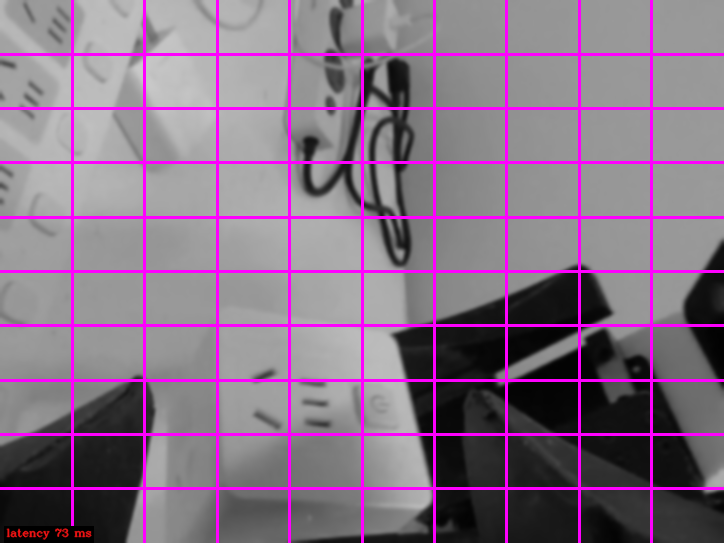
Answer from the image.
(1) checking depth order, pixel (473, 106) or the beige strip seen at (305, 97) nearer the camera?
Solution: beige strip seen at (305, 97)
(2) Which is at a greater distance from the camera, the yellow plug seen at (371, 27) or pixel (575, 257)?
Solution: pixel (575, 257)
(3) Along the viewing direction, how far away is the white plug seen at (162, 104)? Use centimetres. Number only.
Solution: 34.7
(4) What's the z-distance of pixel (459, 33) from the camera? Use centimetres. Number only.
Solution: 81.7
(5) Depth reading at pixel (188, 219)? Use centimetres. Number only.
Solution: 40.7
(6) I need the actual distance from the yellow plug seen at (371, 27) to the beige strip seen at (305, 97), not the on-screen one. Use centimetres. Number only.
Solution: 8.9
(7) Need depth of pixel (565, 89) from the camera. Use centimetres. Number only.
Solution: 76.8
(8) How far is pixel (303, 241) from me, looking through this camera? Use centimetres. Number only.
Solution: 55.1
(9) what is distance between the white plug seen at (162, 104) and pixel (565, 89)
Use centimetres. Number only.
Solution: 55.4
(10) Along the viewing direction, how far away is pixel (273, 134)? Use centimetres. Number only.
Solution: 51.8
